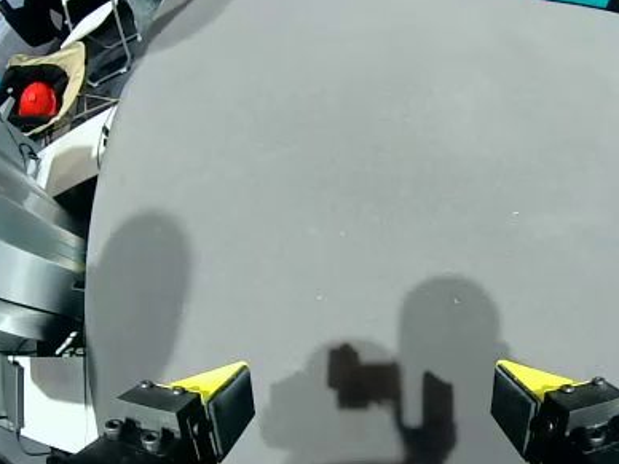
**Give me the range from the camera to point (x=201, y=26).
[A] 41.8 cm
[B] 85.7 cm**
A

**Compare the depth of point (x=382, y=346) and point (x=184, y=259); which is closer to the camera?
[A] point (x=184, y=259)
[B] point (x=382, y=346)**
B

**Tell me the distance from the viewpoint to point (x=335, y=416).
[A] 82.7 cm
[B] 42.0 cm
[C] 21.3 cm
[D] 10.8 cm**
C

